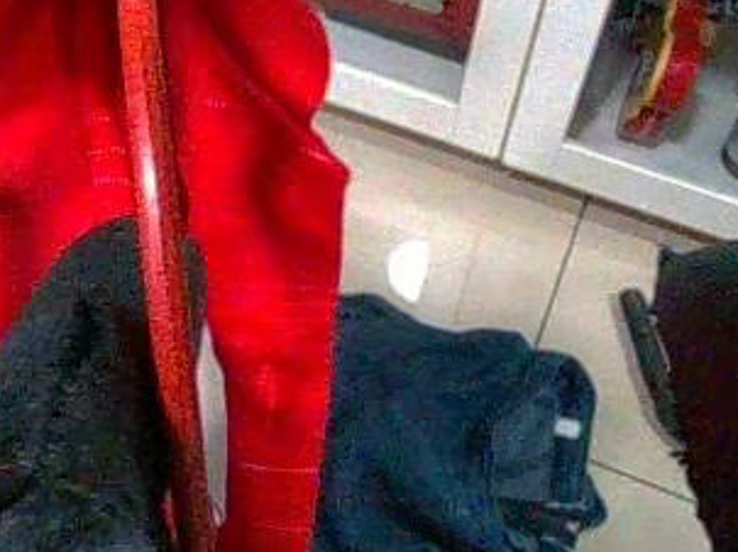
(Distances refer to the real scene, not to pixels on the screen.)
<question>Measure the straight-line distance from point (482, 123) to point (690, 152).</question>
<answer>241 mm</answer>
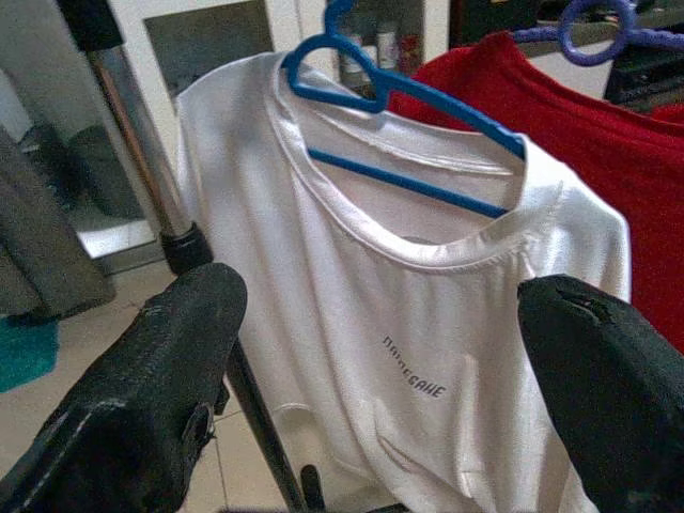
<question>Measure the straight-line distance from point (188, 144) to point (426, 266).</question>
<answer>211 mm</answer>
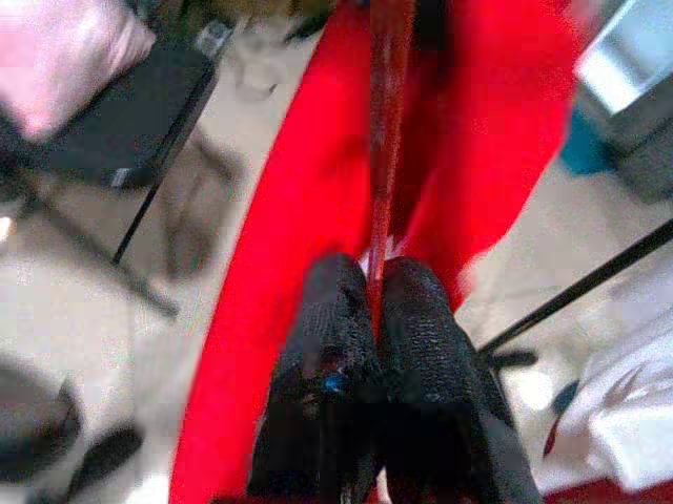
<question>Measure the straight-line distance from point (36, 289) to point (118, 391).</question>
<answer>285 mm</answer>
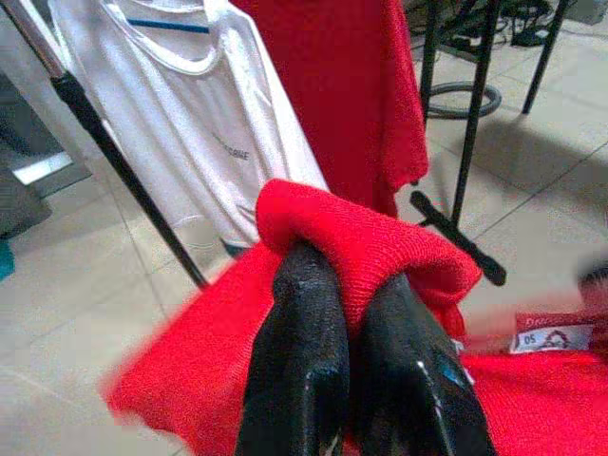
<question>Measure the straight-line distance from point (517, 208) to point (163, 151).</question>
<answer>1005 mm</answer>
